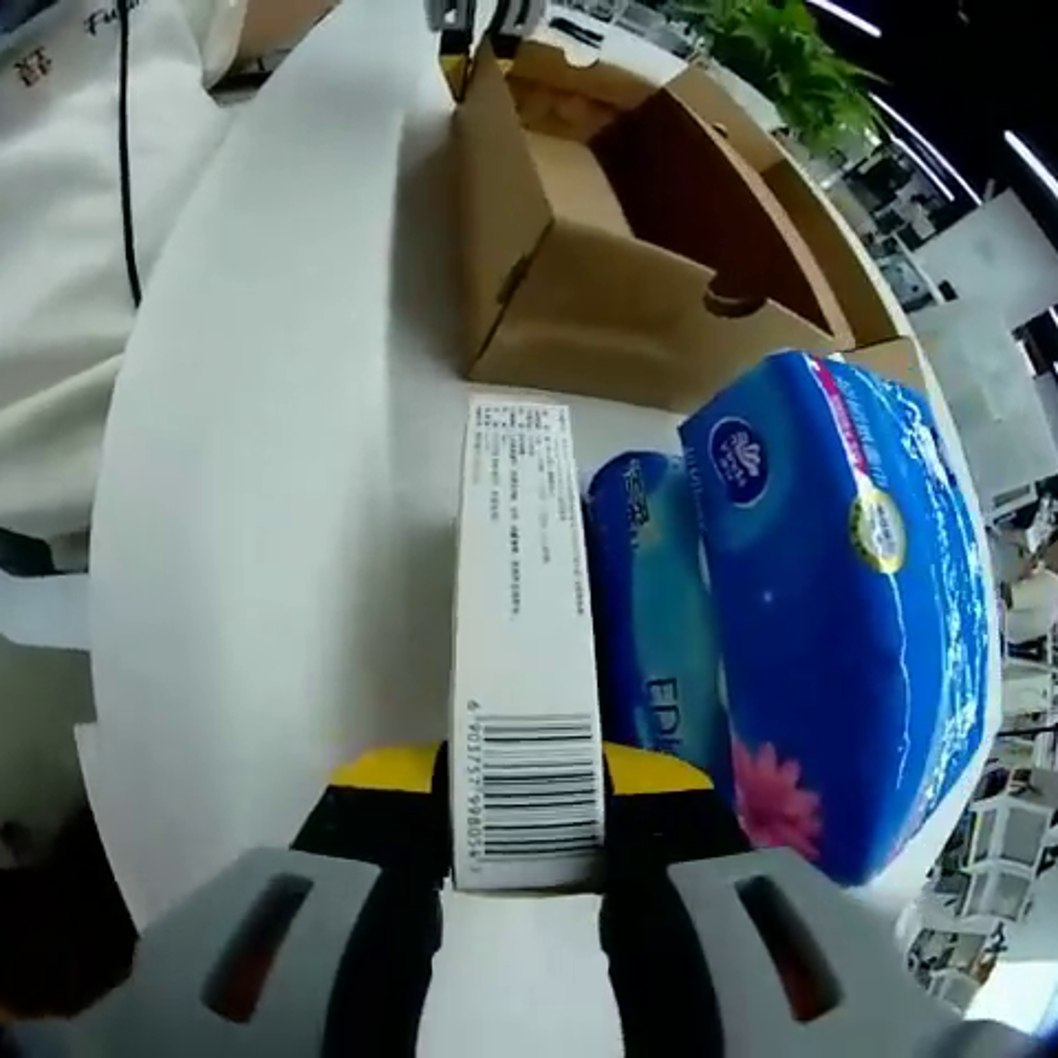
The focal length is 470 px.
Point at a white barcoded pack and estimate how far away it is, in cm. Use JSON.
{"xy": [527, 783], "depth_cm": 8.0}
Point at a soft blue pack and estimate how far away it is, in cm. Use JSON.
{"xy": [832, 512], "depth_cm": 8.5}
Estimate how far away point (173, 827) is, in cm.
10.9
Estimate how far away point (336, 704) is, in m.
0.145
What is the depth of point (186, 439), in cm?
14.6
